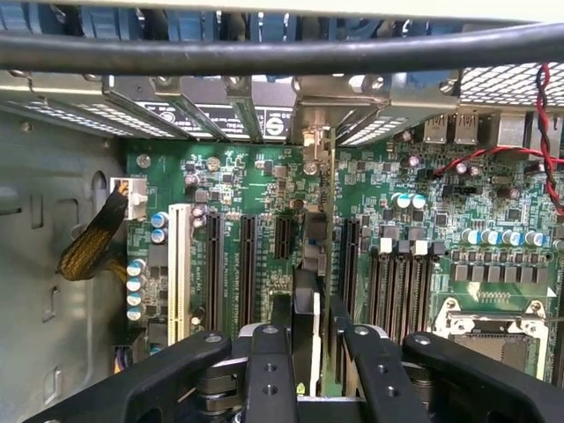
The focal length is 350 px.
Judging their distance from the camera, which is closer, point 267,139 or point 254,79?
point 254,79

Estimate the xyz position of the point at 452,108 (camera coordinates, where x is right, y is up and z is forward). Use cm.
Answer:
(5.0, 3.1, 10.1)

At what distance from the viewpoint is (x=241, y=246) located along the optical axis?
0.671 feet

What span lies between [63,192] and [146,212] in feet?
0.176

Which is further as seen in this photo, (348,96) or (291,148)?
(291,148)

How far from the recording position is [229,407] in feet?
0.320

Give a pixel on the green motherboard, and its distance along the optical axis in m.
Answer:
(423, 176), 0.208 m

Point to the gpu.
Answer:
[308,273]

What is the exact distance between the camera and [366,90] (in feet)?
0.324

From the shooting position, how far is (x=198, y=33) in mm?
82

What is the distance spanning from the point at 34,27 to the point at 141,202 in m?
0.127

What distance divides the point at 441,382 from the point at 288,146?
149 mm

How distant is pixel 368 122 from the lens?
119mm

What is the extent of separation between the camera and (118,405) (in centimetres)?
7.2

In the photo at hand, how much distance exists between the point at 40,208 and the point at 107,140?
0.210 ft

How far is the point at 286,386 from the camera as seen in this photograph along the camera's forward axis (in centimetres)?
7.9

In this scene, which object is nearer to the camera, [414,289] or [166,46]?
[166,46]

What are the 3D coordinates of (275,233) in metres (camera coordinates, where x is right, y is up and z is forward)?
(-0.004, -0.011, 0.208)

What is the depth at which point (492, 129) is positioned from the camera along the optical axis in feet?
0.614
